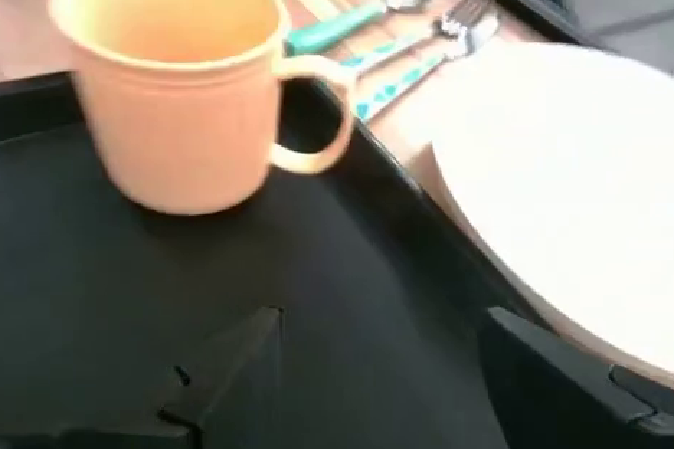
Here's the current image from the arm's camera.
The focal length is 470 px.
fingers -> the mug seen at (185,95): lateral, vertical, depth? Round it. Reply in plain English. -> Travel 7 centimeters left, 5 centimeters up and 8 centimeters forward.
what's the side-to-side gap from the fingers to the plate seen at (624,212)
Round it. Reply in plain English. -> Just about 16 centimeters right.
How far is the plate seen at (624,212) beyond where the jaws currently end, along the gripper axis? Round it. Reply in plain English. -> Estimated 19 centimeters.
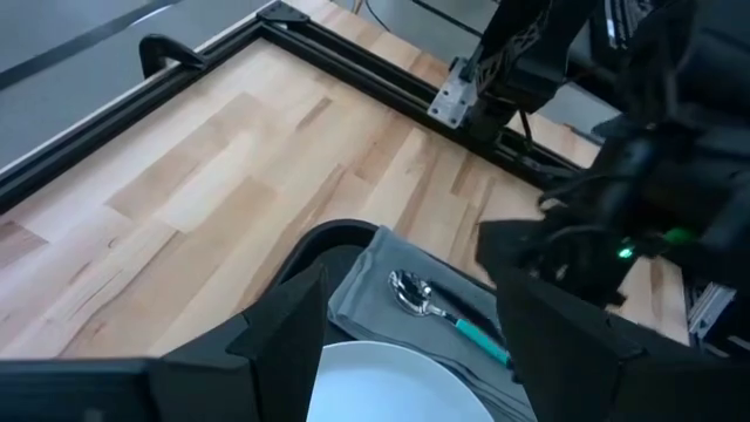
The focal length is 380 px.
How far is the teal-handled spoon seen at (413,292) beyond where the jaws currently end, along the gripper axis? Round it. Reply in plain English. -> Estimated 25 centimeters.
